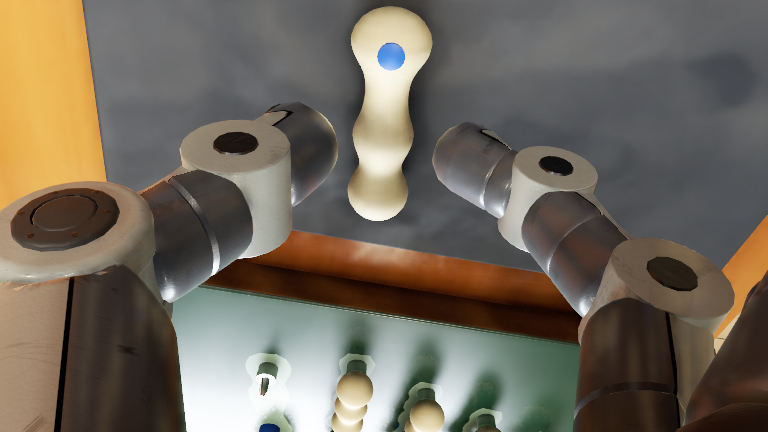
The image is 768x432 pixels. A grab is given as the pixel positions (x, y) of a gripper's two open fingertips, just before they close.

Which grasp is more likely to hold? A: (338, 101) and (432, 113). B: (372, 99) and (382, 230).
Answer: A

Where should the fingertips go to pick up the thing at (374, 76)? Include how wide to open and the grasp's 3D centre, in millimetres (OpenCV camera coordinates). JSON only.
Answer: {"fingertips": [[325, 109], [442, 116]], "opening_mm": 42, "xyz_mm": [0, -37, 189]}

